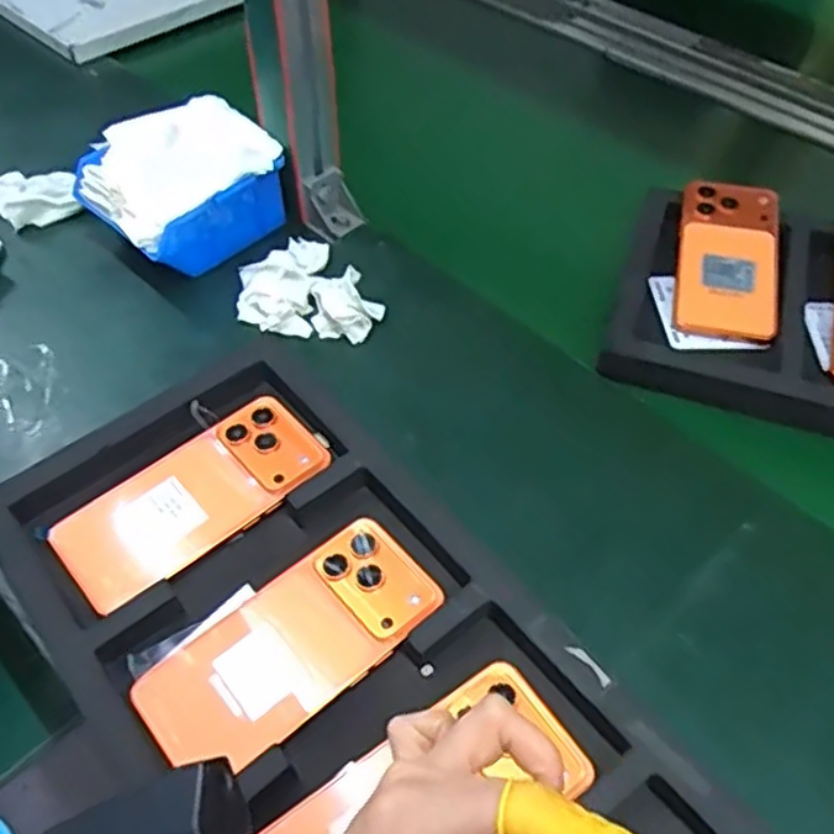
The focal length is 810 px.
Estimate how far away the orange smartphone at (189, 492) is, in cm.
50.3
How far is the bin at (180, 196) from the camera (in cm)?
66.2
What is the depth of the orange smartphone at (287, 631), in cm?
44.3
